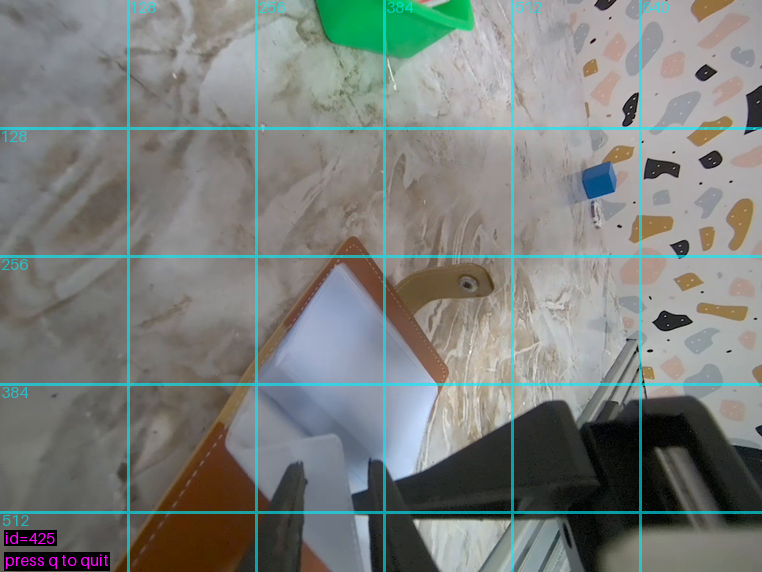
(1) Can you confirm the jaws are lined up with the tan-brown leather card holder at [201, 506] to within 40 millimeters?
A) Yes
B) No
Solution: B
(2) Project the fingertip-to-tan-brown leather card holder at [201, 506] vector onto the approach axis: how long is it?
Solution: 5 millimeters.
